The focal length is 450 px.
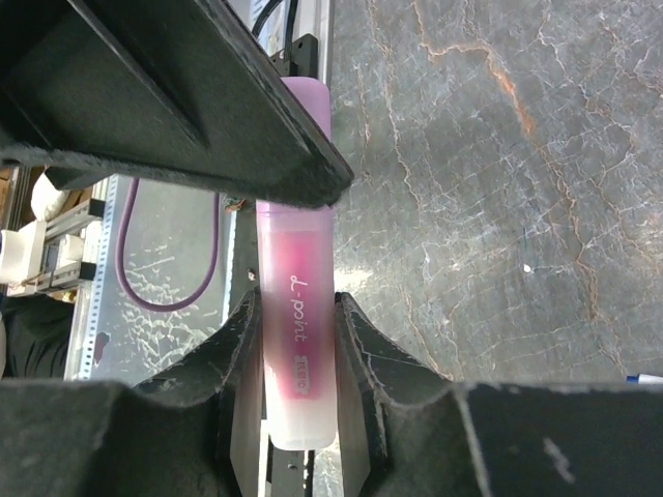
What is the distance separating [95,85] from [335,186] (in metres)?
0.062

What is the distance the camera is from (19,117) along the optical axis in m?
0.104

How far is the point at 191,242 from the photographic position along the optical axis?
1.683ft

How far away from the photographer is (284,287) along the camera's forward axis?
136 millimetres

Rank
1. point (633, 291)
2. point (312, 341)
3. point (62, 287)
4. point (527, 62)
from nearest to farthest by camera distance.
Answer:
point (312, 341), point (633, 291), point (527, 62), point (62, 287)

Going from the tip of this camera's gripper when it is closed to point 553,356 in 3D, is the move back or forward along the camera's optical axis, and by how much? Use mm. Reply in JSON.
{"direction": "forward", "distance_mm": 92}

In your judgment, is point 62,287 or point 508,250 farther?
point 62,287

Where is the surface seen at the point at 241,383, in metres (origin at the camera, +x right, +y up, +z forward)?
(-0.017, -0.025, 0.082)

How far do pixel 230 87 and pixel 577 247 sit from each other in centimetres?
21.1

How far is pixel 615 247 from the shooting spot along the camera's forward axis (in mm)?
231

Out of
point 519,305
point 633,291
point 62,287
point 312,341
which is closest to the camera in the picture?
point 312,341

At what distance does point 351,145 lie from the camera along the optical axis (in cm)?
37.0

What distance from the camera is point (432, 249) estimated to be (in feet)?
0.989

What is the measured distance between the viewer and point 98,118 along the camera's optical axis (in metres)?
0.105

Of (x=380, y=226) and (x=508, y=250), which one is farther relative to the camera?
(x=380, y=226)

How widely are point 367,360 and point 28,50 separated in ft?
0.347

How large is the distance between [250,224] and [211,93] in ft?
1.118

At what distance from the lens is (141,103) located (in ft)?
0.340

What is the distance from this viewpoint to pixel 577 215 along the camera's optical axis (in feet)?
0.805

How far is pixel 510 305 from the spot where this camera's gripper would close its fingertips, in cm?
15.9

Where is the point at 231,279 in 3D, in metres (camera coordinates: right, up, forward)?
(-0.101, -0.031, 0.445)

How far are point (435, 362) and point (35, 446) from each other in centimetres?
27.5

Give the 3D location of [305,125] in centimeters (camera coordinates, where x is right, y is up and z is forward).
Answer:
(-0.6, 2.9, 10.4)

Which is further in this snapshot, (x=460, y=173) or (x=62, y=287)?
(x=62, y=287)

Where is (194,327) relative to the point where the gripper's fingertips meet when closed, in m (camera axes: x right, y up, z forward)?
(-0.138, -0.068, 0.325)

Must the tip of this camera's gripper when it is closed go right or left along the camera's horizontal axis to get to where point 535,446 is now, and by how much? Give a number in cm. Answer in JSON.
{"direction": "right", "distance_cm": 2.4}

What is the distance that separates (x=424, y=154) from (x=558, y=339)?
0.149 metres
